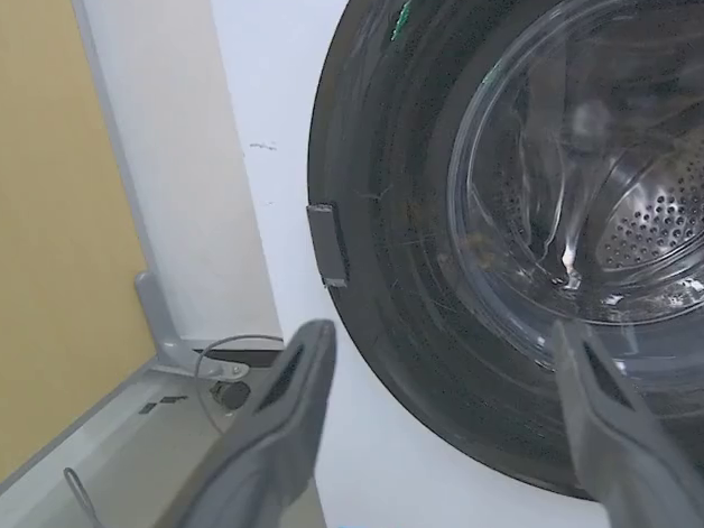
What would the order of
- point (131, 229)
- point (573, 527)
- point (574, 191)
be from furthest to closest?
point (131, 229)
point (573, 527)
point (574, 191)

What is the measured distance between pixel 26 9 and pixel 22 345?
0.502 m

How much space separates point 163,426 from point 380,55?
0.937 meters

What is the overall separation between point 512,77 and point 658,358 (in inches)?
10.21

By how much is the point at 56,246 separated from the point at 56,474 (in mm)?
377

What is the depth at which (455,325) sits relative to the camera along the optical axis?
0.431 metres

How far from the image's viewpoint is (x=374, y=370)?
445 mm

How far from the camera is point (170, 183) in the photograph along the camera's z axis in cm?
110.9

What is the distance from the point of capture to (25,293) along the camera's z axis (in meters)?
0.919

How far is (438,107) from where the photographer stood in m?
0.375

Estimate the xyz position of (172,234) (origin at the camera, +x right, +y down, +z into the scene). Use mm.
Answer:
(-344, -54, 1152)

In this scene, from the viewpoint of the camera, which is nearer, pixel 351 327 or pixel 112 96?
pixel 351 327

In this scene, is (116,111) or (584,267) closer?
(584,267)

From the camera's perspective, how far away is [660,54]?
343 mm

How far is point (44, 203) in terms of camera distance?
952mm

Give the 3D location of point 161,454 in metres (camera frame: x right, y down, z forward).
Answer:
(-0.330, 0.336, 1.011)

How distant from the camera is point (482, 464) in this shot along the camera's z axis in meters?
0.485

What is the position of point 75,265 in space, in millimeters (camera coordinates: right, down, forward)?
(-454, 5, 1005)

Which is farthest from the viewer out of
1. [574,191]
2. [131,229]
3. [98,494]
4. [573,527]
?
[131,229]

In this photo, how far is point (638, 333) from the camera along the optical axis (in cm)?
42.9

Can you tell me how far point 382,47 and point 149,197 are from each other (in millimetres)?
876

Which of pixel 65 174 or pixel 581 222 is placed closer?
pixel 581 222

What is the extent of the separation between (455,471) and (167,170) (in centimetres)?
82.7
